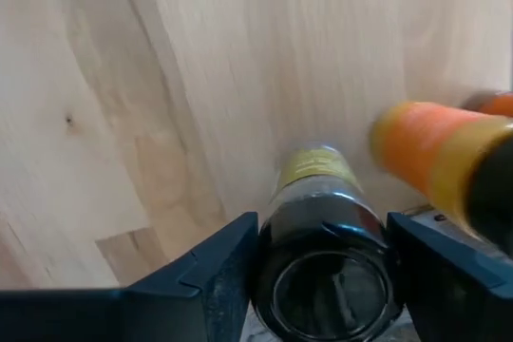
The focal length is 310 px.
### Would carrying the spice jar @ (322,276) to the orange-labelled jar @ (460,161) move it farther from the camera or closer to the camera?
farther

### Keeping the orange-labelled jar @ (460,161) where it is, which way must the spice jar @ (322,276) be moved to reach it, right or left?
right

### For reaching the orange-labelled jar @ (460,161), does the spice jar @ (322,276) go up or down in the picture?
up

